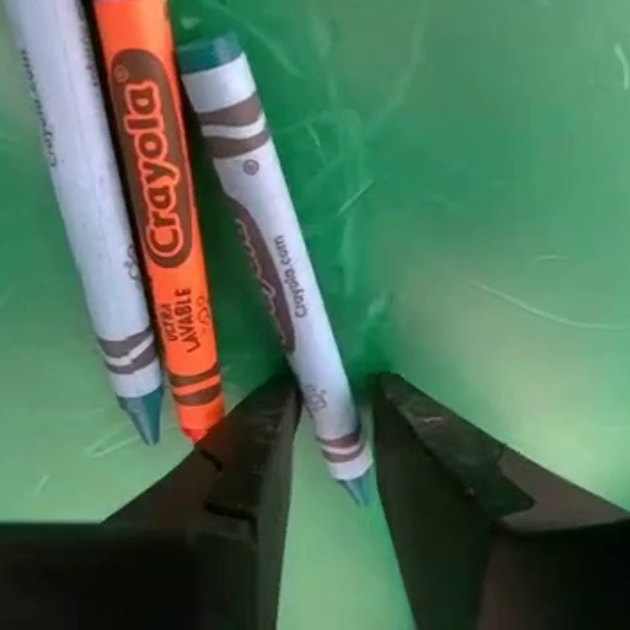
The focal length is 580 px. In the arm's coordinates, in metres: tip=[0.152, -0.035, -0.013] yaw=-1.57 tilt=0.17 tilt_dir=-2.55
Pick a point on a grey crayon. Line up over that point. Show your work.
Grey crayon: at (275, 258)
Going straight down, the gripper lands at: (343, 403)
Offset right in the image: about -0.013 m
Offset up in the image: about 0.032 m
Image right, in the arm's axes = (cos(yaw), sin(yaw)) = (cos(-1.57), sin(-1.57)) = (0.001, -1.000)
Image up, in the arm's axes = (-sin(yaw), cos(yaw)) = (1.000, 0.001)
Move = offset right * image right + offset up * image up = -0.013 * (0.001, -1.000) + 0.032 * (1.000, 0.001) = (0.032, 0.013) m
Target = tip + move = (0.152, -0.035) + (0.032, 0.013) = (0.184, -0.022) m
Length of the move = sqrt(0.032^2 + 0.013^2) = 0.035 m
Lined up before the move (within 0.02 m)? 0.035 >= 0.02, so no
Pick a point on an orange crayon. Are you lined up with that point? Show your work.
Orange crayon: at (155, 222)
Going straight down, the gripper lands at: (343, 403)
Offset right in the image: about -0.030 m
Offset up in the image: about 0.040 m
Image right, in the arm's axes = (cos(yaw), sin(yaw)) = (cos(-1.57), sin(-1.57)) = (0.001, -1.000)
Image up, in the arm's axes = (-sin(yaw), cos(yaw)) = (1.000, 0.001)
Move = offset right * image right + offset up * image up = -0.030 * (0.001, -1.000) + 0.040 * (1.000, 0.001) = (0.040, 0.030) m
Target = tip + move = (0.152, -0.035) + (0.040, 0.030) = (0.192, -0.005) m
Length of the move = sqrt(0.040^2 + 0.030^2) = 0.050 m
Lined up (within 0.02 m)? 0.050 >= 0.02, so no
